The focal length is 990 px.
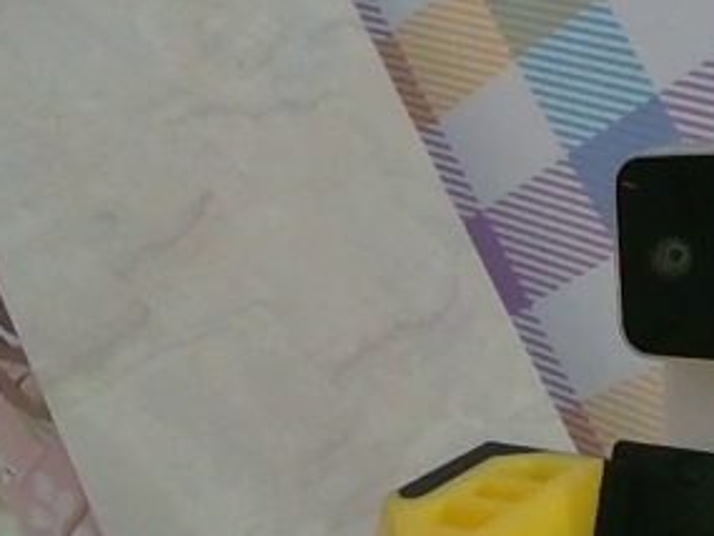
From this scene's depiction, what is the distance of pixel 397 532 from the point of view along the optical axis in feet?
0.477

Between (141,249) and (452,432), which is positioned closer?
(141,249)

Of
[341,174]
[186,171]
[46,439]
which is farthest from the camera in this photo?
[341,174]

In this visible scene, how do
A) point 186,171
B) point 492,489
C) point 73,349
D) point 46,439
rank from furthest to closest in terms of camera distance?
point 186,171 > point 73,349 > point 46,439 > point 492,489

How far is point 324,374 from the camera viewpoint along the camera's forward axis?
1.848 feet

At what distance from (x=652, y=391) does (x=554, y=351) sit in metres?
0.087

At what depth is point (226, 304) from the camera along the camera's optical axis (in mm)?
539

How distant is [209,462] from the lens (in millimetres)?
479

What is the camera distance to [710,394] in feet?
0.622

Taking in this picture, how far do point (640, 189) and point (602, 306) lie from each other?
22.80 inches

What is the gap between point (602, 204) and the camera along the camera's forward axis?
29.26 inches

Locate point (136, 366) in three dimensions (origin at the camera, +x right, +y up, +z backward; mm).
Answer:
(-102, -47, -479)

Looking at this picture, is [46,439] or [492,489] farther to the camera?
[46,439]

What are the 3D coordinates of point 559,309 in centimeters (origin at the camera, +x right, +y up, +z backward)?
(16.2, -3.3, -77.3)

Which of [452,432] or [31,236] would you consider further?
[452,432]

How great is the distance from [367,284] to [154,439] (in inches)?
7.99

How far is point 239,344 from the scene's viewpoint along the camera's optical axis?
530 millimetres

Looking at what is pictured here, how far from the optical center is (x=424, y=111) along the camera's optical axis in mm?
838

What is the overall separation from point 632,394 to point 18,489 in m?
0.530

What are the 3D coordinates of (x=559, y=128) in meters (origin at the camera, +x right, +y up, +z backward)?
(0.159, 0.109, -0.760)

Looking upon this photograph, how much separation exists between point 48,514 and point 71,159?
0.785 feet

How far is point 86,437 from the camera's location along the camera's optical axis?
1.450ft

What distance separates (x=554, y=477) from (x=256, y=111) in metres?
0.499
